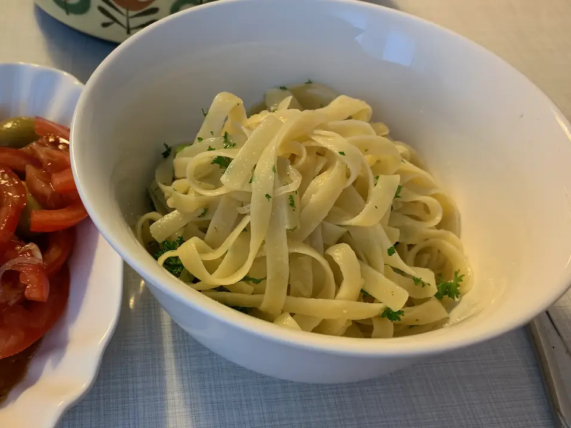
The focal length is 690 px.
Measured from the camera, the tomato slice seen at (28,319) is 24.2 centimetres away.
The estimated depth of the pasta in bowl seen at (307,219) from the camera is 23.1 centimetres.
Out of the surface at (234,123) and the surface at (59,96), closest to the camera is the surface at (234,123).
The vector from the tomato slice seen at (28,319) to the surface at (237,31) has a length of 13.0 centimetres.
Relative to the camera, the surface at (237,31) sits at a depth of 25.9 centimetres.
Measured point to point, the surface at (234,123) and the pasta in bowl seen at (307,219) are 4.6 centimetres apart.
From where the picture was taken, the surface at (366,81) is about 26.8 centimetres away.
